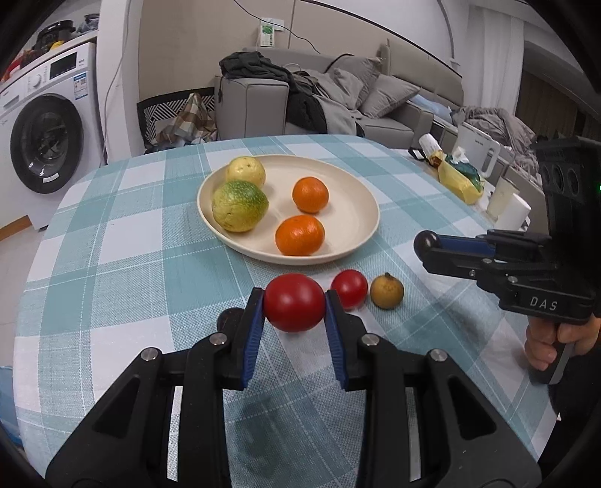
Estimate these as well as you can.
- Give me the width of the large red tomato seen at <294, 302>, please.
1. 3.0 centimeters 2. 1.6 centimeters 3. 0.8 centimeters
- 1. 3.0 centimeters
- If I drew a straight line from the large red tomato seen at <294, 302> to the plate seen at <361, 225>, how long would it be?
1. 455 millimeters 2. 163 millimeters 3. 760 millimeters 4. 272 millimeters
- 2. 163 millimeters
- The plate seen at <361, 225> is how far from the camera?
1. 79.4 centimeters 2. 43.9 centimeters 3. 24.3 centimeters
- 3. 24.3 centimeters
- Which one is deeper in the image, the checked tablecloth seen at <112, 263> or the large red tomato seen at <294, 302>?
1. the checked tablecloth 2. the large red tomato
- 1. the checked tablecloth
